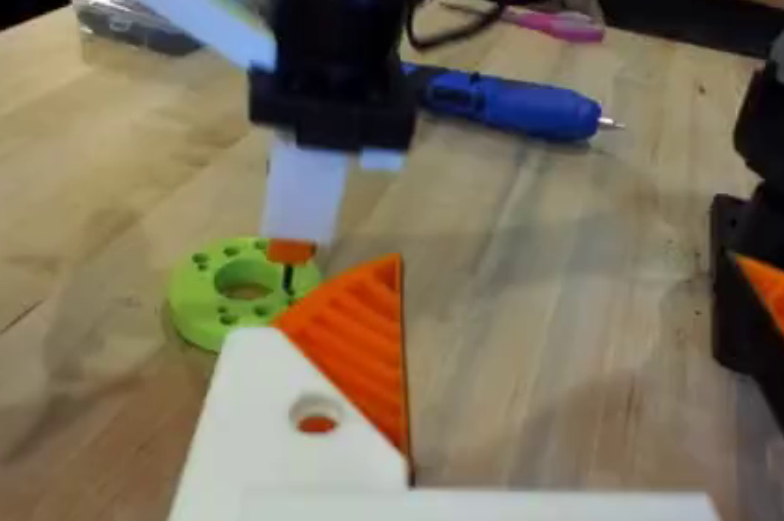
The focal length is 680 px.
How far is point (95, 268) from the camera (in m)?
0.42
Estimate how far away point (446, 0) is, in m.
0.91
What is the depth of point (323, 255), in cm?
45.2
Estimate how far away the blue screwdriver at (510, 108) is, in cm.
58.3
